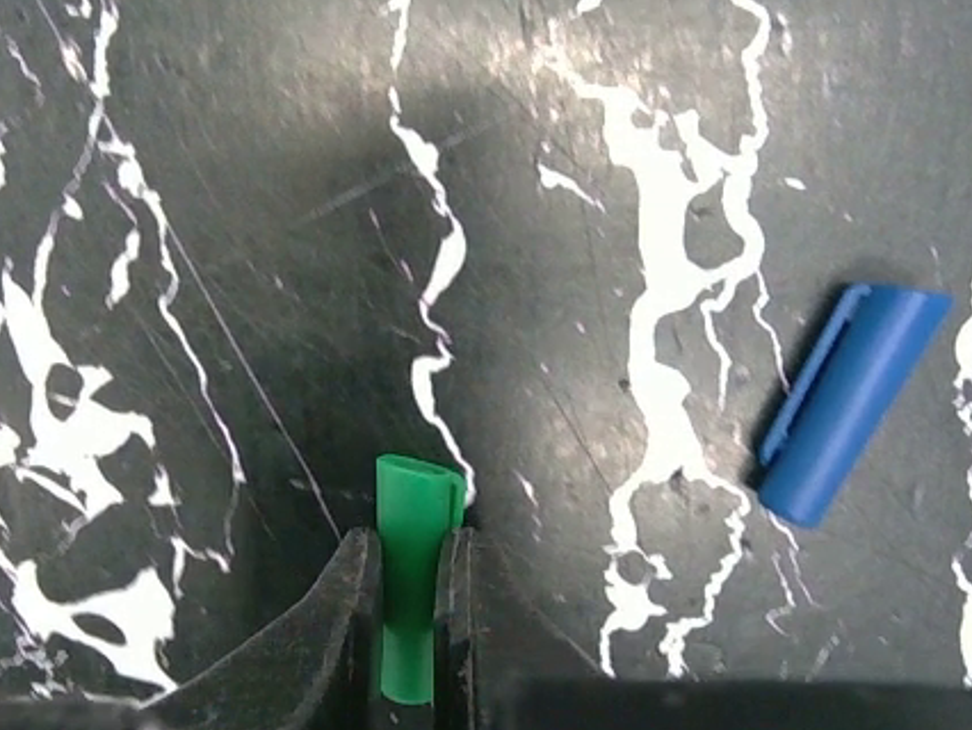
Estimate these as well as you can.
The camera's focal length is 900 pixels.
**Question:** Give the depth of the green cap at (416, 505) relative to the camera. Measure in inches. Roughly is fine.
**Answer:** 6 in

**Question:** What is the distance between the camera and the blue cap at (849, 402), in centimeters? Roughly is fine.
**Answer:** 14 cm

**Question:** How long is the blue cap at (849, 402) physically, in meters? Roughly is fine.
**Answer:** 0.04 m

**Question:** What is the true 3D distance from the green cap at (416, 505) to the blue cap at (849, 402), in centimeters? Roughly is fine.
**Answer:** 7 cm

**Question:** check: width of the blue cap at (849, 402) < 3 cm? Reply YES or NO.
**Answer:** YES

